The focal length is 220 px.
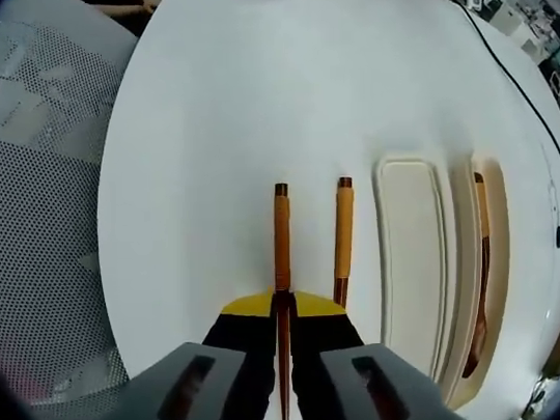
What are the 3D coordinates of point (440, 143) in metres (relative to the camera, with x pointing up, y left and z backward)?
(0.053, -0.135, -0.142)

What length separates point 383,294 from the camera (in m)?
0.126

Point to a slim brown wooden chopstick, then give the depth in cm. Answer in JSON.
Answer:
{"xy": [280, 232], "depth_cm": 12.8}

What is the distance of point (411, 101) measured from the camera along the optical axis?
0.147 m

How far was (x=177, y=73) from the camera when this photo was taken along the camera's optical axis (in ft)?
0.496

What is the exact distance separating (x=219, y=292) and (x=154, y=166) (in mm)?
100

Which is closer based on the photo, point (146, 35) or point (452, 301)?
point (452, 301)

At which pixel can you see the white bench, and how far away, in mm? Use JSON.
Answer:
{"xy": [246, 88], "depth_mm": 147}

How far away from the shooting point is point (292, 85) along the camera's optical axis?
14.8cm

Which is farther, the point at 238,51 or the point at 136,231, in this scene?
the point at 238,51

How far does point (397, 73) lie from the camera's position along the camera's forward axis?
0.152 metres

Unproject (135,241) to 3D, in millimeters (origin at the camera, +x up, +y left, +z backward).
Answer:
(-24, 103, -131)

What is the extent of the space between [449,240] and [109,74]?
37.8 cm

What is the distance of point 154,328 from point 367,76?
0.261m

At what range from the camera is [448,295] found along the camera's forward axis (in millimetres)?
123

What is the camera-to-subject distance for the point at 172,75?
5.95 inches

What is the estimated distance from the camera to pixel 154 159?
5.50 inches

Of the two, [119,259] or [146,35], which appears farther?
[146,35]

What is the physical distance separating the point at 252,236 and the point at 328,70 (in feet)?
0.471
